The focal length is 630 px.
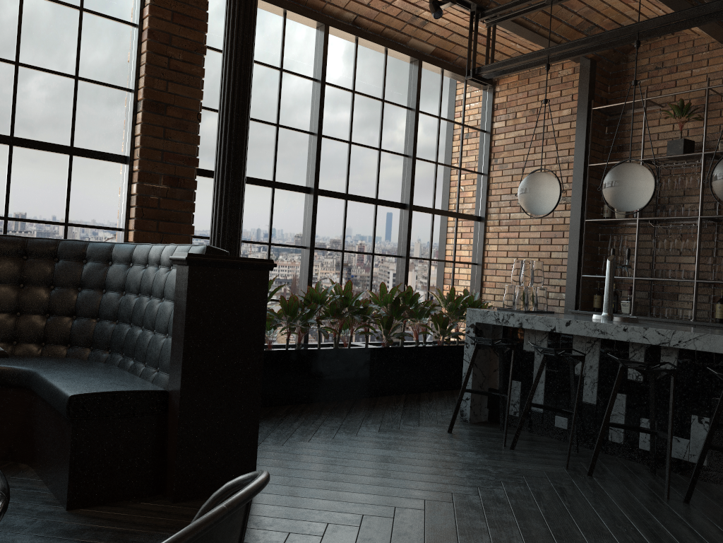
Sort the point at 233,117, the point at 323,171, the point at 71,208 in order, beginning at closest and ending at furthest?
the point at 233,117, the point at 71,208, the point at 323,171

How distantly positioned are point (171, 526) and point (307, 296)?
2.94 meters

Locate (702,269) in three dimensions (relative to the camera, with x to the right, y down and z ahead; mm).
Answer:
(3065, -16, 5621)

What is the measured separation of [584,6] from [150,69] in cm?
387

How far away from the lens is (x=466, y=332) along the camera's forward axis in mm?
5009

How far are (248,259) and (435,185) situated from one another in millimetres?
4221

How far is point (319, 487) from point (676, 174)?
4846 millimetres

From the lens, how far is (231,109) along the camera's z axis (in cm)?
394

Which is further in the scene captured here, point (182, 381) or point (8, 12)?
point (8, 12)

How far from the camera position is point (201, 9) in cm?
497

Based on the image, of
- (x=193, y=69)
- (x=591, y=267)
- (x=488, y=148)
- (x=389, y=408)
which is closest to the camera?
(x=193, y=69)

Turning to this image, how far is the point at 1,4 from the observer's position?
4271 millimetres

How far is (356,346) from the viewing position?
19.1ft

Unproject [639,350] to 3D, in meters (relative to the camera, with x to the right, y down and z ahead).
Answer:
(1.83, 0.52, 4.12)

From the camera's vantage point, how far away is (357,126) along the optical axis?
6241mm

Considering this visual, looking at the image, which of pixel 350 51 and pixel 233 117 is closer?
pixel 233 117

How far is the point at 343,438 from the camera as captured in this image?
4.22m

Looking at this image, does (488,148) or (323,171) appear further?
(488,148)

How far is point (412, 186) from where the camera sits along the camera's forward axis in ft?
21.8

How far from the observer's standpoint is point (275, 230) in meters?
5.68

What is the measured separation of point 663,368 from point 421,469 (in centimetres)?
153

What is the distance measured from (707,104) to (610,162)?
0.99 meters

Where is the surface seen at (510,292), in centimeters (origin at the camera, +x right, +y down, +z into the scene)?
(120, 17, 502)
